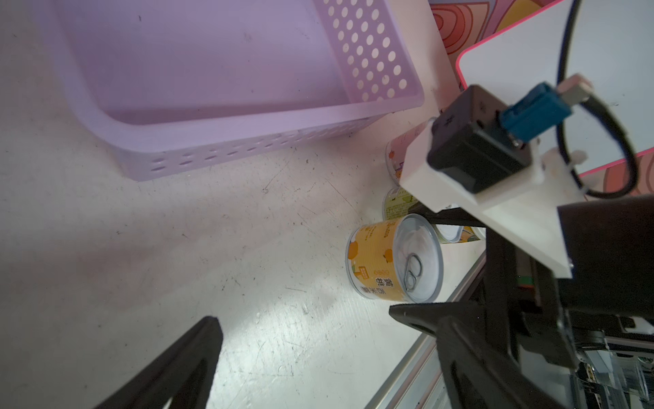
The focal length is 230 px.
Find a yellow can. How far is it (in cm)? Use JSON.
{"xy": [393, 256], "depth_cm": 18.7}
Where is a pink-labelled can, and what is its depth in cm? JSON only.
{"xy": [396, 148], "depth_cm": 29.7}
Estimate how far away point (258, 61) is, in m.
0.22
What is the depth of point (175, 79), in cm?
17.0
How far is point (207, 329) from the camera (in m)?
0.09
